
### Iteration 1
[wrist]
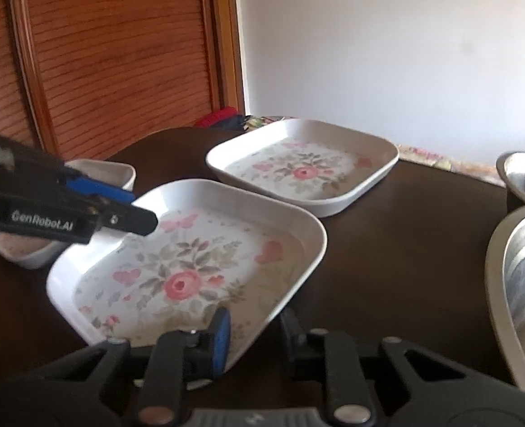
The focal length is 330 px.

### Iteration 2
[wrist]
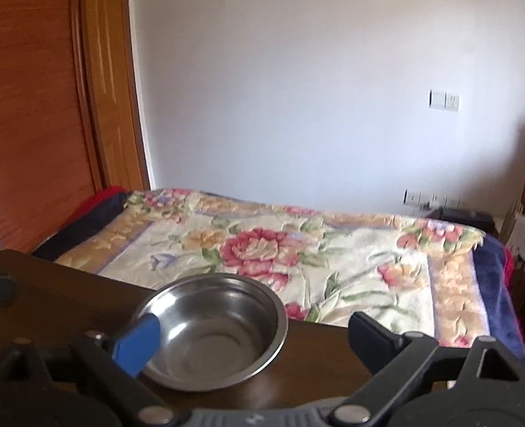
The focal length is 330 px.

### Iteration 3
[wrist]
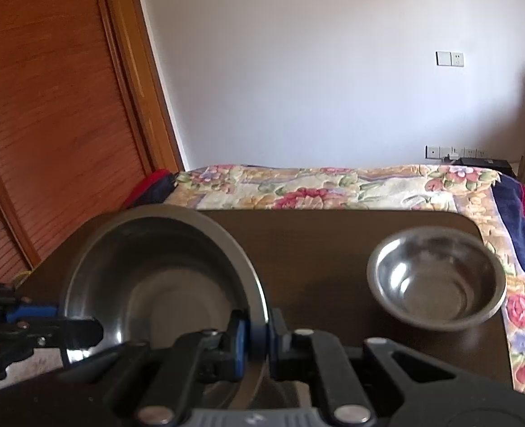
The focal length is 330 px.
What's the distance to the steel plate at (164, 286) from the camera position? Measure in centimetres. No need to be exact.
17
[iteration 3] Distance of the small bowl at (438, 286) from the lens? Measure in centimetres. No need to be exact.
29
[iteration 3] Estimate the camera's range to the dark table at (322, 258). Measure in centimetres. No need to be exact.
37
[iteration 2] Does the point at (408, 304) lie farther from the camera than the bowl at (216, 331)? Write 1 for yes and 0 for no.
1
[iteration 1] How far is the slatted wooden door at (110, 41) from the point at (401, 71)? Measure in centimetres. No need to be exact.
159
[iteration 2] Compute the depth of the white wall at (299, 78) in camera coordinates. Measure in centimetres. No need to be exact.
181
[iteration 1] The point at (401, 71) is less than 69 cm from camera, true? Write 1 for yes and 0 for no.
0
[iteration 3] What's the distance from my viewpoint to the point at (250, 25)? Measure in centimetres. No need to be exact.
191
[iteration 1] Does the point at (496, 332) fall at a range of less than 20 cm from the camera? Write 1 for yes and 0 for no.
1
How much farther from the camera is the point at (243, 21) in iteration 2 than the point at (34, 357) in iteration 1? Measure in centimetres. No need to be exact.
162
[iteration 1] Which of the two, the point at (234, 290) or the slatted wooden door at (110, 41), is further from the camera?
slatted wooden door at (110, 41)
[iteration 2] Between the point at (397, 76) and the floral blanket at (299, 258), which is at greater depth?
point at (397, 76)
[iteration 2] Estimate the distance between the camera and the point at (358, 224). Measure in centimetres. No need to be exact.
120
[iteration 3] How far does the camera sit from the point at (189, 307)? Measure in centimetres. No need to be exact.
16
